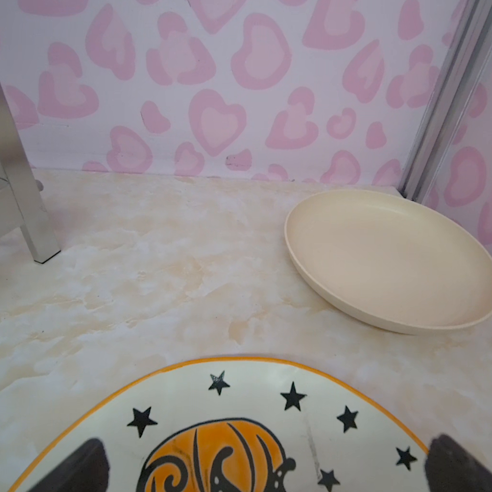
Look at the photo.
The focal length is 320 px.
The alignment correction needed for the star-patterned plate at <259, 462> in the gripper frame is 1 mm to the left and 72 mm down.
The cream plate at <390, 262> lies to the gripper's right.
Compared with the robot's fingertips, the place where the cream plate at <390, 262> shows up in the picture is higher.
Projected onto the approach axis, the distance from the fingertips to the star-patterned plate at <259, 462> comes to 48 mm.
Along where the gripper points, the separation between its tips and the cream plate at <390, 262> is 234 mm.
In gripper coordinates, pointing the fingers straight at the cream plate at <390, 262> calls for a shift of 131 mm to the right and 51 mm down.
